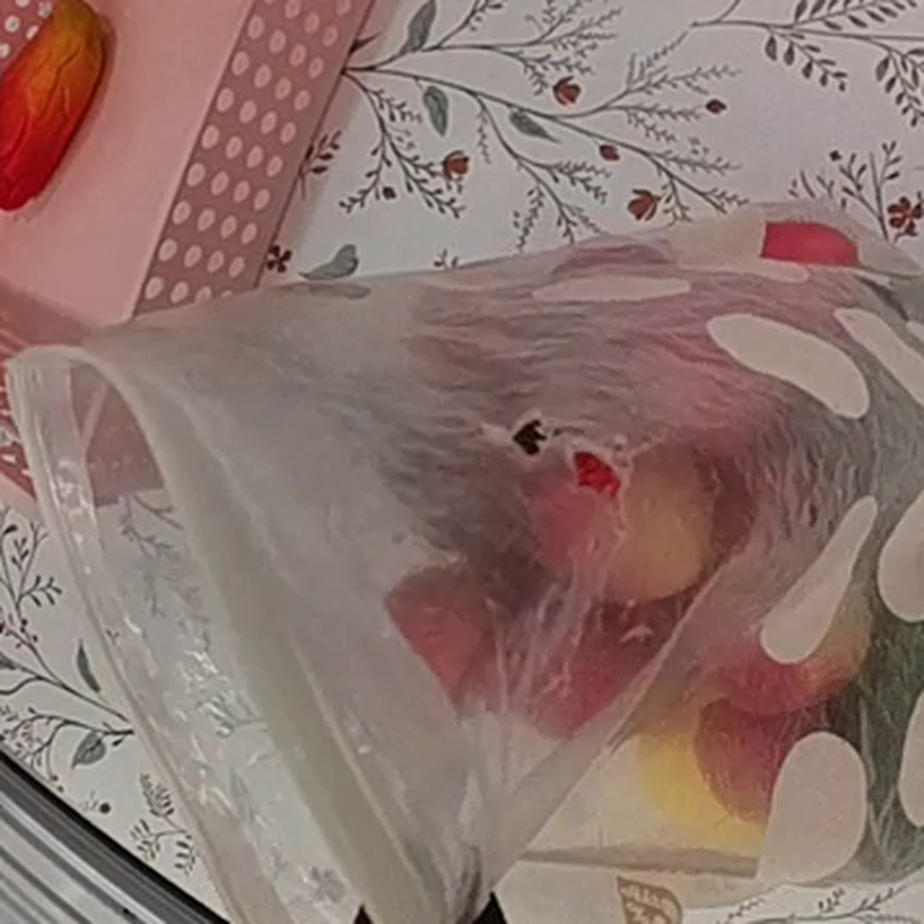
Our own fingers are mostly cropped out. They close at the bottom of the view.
how far is the basket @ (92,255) off the gripper centerline, left or right (centimetres)?
left: 16.2 cm

How far is it, along the gripper's heading, from the fingertips to the basket (centimetres)?
35.2 cm

